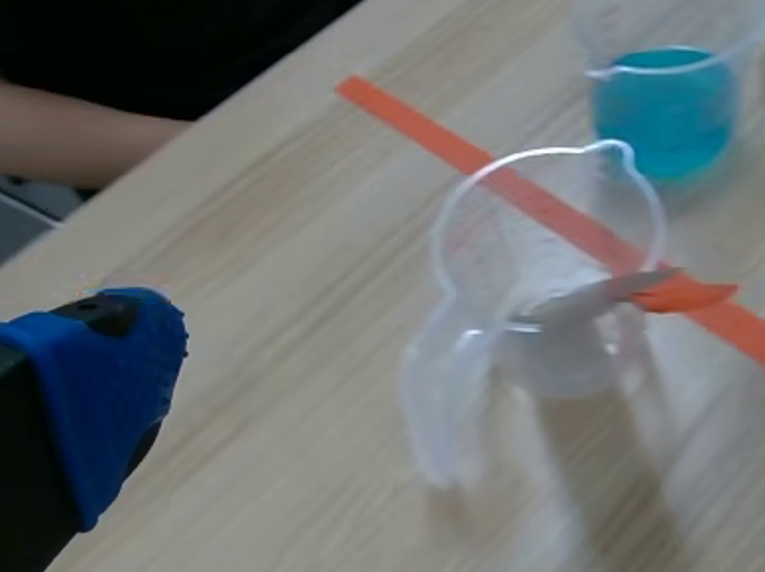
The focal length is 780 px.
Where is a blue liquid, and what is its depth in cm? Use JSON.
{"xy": [673, 116], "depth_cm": 38.5}
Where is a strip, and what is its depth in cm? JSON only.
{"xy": [762, 341], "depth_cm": 36.0}
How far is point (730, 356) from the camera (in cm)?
35.9
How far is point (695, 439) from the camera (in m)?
0.340
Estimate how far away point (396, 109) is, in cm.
51.4
